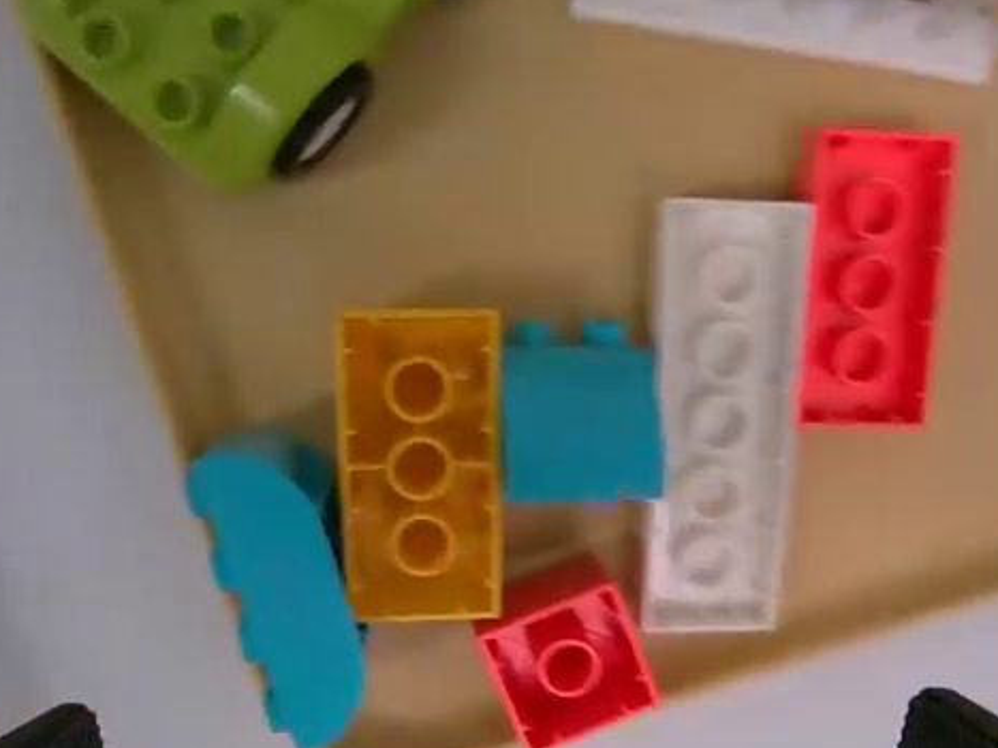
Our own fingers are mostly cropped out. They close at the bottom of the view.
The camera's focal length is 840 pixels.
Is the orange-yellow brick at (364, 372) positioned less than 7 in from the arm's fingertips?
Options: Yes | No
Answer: Yes
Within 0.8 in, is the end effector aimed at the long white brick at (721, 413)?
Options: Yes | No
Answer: No
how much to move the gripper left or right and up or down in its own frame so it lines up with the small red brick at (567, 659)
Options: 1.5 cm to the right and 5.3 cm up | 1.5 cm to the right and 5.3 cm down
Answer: 1.5 cm to the right and 5.3 cm down
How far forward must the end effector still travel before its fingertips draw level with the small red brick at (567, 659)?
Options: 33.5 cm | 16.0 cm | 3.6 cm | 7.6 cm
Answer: 7.6 cm
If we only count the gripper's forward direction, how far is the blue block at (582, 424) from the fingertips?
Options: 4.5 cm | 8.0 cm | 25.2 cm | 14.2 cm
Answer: 8.0 cm
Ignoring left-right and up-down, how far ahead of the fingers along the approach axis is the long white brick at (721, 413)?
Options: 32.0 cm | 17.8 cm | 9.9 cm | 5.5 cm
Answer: 9.9 cm
